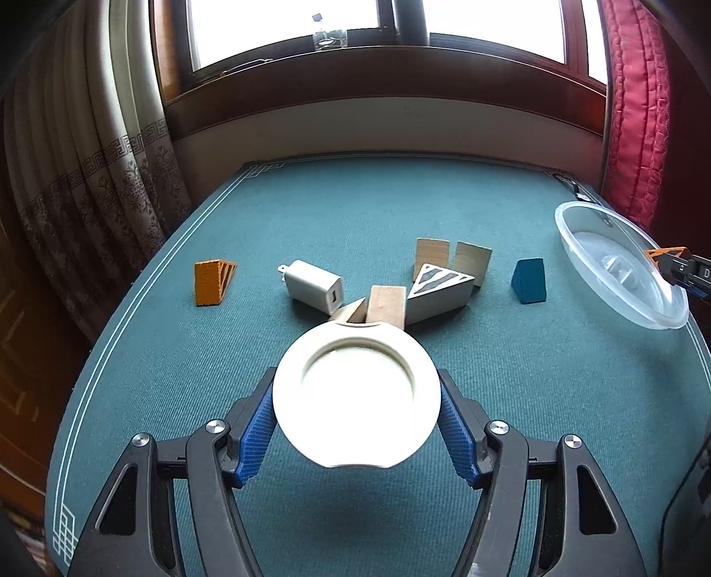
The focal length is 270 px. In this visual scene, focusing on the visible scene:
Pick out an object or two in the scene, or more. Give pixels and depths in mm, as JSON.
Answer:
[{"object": "white charger", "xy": [311, 286], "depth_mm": 198}, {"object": "blue wedge", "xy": [529, 281], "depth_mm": 201}, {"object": "striped grey prism", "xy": [438, 291], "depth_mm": 184}, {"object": "bowl", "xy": [578, 231], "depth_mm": 272}, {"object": "orange wedge", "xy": [213, 282], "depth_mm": 229}, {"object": "white round disc", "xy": [356, 395], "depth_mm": 102}]

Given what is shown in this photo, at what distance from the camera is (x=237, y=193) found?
1.354 feet

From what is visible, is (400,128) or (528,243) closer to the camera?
(528,243)

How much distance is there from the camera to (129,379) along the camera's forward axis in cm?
17.5

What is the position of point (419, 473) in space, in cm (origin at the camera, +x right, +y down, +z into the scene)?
(3.6, 9.6, 12.6)

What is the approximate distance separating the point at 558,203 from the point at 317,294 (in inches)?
16.00

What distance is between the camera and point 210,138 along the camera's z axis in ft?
1.60

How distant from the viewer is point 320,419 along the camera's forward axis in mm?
95

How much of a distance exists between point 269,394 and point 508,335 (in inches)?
6.76

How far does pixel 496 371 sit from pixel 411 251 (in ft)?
0.47

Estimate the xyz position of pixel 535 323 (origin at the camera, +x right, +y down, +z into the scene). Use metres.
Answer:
(0.147, 0.018, 0.187)

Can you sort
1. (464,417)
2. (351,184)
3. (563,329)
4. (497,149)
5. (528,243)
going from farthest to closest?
1. (497,149)
2. (351,184)
3. (528,243)
4. (563,329)
5. (464,417)

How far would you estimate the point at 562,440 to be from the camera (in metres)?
0.06

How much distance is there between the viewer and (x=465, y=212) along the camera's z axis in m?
0.31

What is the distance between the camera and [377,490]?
12.2 centimetres

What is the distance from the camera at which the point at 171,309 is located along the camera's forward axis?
0.23m

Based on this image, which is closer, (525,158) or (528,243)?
(528,243)

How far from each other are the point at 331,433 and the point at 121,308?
1.031ft
